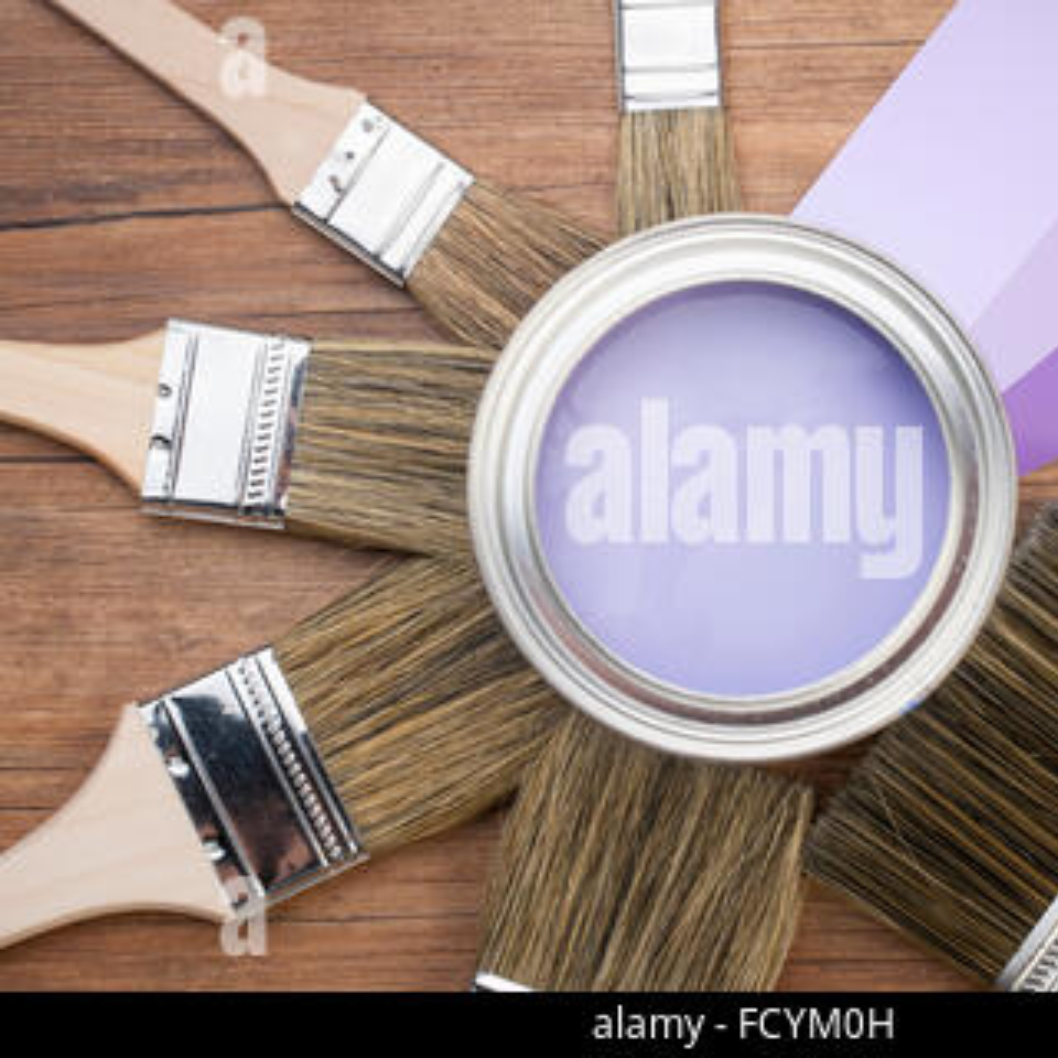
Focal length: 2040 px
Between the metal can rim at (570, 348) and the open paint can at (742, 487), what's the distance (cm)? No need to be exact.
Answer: About 5 cm.
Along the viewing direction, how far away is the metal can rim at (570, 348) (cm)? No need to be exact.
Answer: About 42 cm.
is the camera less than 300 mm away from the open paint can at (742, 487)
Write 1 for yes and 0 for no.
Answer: 0
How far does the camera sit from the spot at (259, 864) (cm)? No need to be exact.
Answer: About 44 cm.
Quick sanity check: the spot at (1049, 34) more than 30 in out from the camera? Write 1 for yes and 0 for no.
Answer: 0
